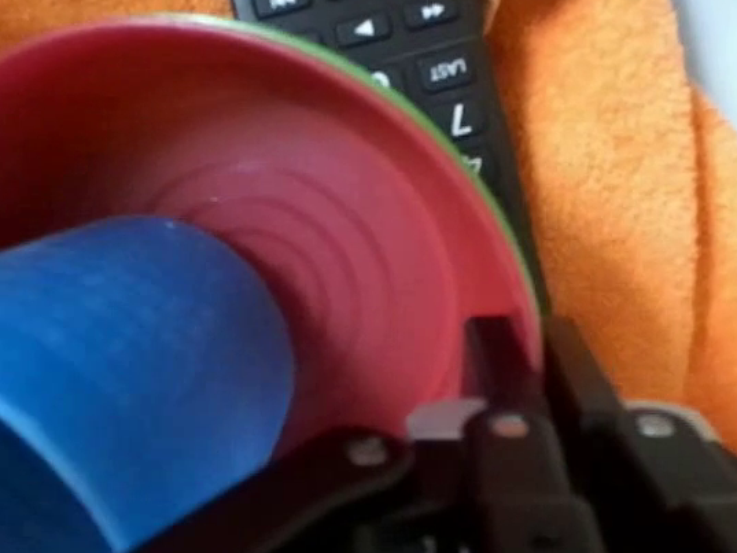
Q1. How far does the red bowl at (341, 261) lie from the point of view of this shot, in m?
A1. 0.187 m

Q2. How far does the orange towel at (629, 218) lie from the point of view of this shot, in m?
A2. 0.234 m

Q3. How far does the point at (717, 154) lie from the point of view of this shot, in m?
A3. 0.253 m

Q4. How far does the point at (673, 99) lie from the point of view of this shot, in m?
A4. 0.232 m

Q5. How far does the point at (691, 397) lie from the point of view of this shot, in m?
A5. 0.255 m

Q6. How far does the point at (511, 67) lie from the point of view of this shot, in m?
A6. 0.237 m

